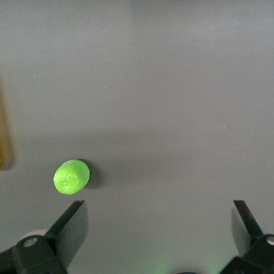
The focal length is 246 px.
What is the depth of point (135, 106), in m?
0.572
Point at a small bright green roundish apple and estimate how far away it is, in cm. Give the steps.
Location: (71, 177)
Endpoints: (60, 165), (83, 188)
Apparent size = √((83 - 60)² + (188 - 165)²) = 33 px
Physical size ≈ 7.4 cm
Depth = focal length × physical size / apparent size = 246 × 7.4 / 33 = 55.2 cm
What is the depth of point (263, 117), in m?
0.571
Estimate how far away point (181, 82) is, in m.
0.556
